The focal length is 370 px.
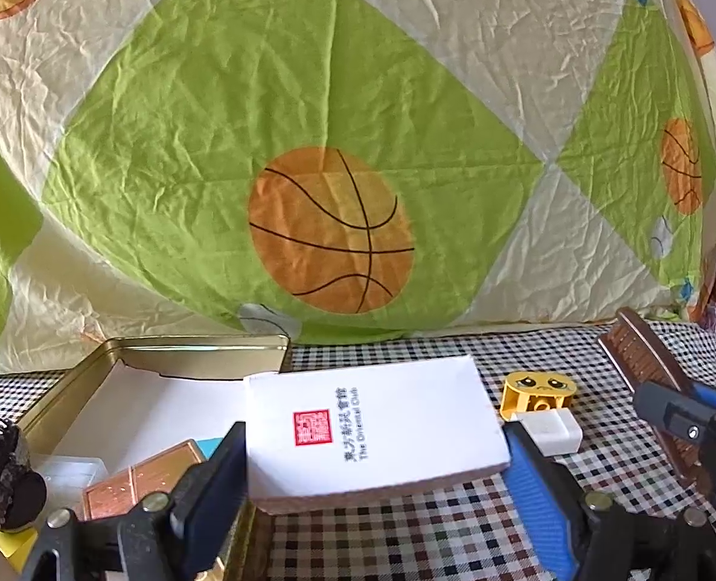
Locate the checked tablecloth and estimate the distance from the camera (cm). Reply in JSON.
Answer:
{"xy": [418, 568], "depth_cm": 14.9}

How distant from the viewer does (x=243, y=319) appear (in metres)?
0.37

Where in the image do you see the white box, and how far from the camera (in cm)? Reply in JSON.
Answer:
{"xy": [372, 431], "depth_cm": 10.0}

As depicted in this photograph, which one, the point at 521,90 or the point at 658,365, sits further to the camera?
the point at 521,90

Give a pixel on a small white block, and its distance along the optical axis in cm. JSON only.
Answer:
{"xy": [551, 431], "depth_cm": 22.3}

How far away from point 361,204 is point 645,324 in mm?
257

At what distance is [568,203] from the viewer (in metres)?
0.38

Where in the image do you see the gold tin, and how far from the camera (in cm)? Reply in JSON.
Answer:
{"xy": [188, 345], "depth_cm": 32.2}

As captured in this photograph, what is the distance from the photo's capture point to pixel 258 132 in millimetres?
298

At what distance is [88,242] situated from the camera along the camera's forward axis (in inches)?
11.97

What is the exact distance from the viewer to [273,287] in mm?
341

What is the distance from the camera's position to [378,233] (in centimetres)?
34.6

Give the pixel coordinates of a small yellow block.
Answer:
(15, 544)

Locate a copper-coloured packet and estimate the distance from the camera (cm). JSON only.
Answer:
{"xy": [140, 479], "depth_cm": 14.0}

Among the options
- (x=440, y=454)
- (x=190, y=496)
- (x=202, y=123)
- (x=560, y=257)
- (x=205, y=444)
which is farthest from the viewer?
(x=560, y=257)

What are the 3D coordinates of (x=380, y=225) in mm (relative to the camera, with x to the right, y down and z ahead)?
(20, -62, 344)

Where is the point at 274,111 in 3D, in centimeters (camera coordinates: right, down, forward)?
(-7.5, -16.0, 29.6)

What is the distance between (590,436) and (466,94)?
335 millimetres

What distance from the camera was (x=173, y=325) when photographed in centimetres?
36.6

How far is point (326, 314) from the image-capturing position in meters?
0.36

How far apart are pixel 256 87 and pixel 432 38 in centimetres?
17.7

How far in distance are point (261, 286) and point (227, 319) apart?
6.1 centimetres

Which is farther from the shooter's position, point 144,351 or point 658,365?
point 144,351
